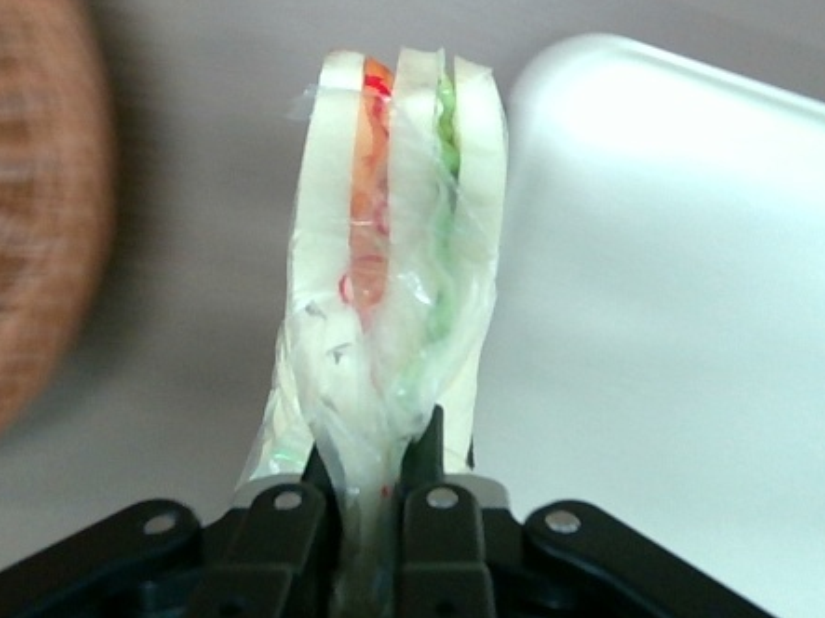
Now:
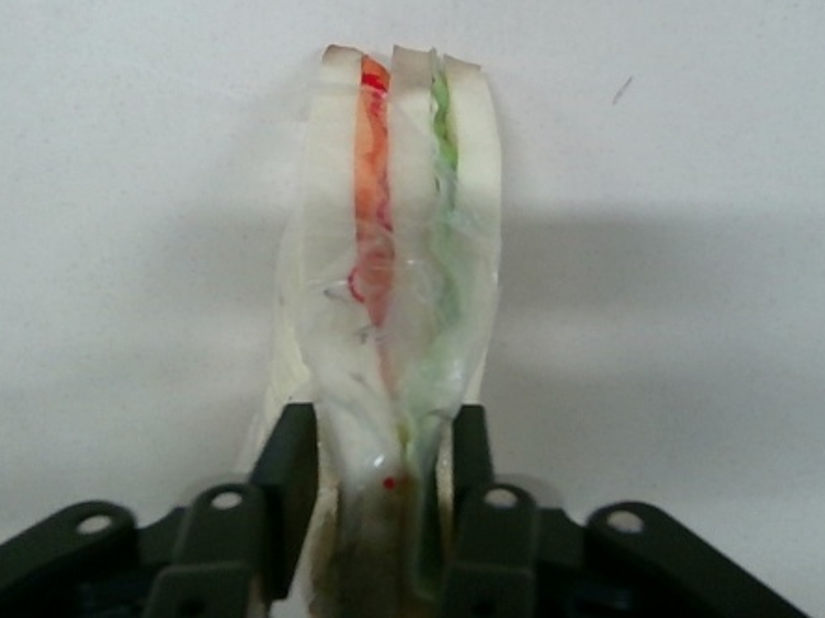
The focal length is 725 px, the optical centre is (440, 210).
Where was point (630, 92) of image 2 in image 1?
out of view
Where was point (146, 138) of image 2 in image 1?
[756, 289]
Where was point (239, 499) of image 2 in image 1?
on the gripper
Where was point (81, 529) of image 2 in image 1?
on the gripper
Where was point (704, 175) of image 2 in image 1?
out of view
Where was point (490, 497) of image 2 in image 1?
on the gripper
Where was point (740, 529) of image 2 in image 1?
out of view
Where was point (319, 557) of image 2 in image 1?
moved
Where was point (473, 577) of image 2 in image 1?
on the gripper
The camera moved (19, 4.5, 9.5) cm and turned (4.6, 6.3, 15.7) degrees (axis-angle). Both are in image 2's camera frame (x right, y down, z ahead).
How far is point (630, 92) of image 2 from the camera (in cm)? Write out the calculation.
In image 1: out of view, so can't triangulate
Depth: about 22.3 cm
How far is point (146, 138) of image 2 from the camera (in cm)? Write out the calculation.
In image 1: (756, 289)
Lens distortion: small
With the camera's turn undone = (756, 289) rotated by (-4.6, -6.3, -15.7) degrees = (685, 268)
Shift in x = 685 - 146 = 539 px
Pixels from centre = 685 - 440 = 245 px
Depth = (focal length * move right - pixels from centre * move ahead) / shift = (725 * 19 - 245 * 9.5) / 539 = (13775 - 2327.5) / 539 = 11447.5 / 539 = 21.2 cm
